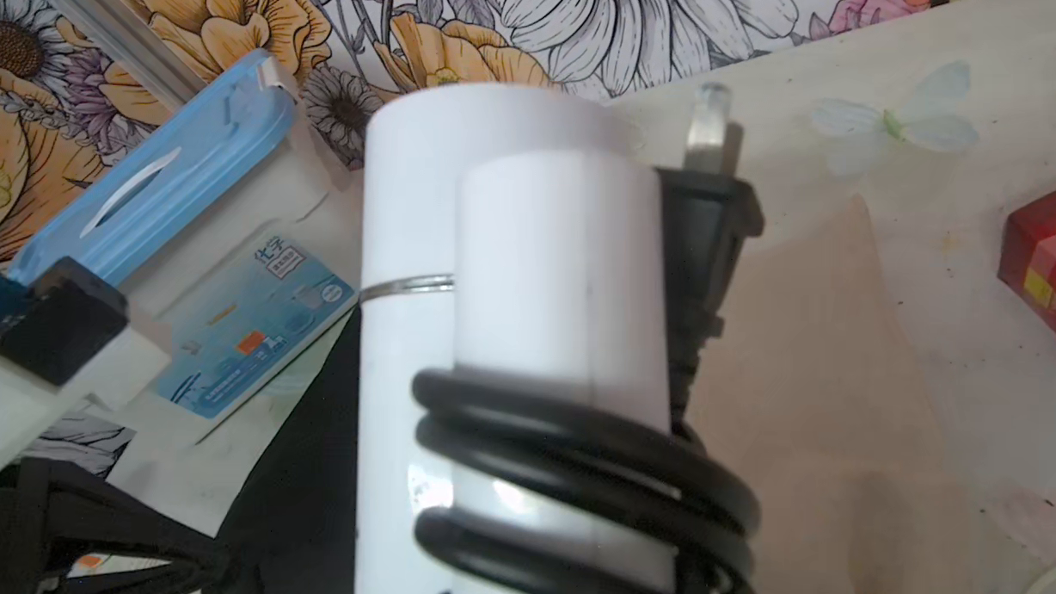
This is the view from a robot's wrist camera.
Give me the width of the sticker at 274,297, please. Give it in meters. 0.101 m
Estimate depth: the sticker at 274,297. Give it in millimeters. 521 mm
